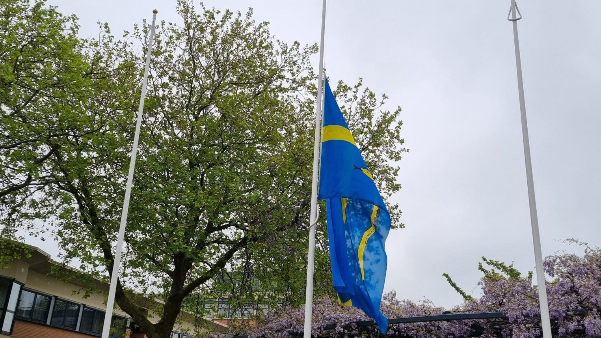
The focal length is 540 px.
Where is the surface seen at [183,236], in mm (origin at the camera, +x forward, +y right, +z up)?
(19234, -4171, -2407)

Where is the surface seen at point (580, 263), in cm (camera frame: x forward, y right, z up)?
(1361, 704, -237)

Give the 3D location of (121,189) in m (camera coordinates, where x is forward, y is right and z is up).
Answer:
(20.84, -6.87, -0.79)

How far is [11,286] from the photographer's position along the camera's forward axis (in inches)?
995

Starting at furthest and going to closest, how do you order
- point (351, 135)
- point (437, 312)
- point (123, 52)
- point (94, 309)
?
point (94, 309) > point (123, 52) > point (437, 312) > point (351, 135)

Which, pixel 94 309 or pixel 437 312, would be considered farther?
pixel 94 309

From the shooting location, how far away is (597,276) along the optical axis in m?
13.4

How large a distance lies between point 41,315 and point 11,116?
14379mm

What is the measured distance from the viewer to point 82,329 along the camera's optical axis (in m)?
32.6

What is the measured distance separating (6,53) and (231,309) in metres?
12.7

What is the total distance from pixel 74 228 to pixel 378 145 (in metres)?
12.7

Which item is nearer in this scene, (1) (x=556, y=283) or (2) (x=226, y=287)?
(1) (x=556, y=283)

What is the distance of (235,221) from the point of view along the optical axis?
21125 mm

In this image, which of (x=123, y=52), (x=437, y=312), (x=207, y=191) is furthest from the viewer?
(x=123, y=52)

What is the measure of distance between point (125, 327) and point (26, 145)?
39.5 ft

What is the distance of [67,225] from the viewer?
20812 mm

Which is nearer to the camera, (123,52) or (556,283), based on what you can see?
(556,283)

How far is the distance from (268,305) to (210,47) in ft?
37.0

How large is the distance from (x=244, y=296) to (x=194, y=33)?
1159 centimetres

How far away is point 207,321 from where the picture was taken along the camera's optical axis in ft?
81.0

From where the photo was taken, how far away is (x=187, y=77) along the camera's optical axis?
77.6 ft

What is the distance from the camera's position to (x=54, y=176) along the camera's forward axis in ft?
64.0

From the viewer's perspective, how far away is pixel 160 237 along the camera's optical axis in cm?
1969
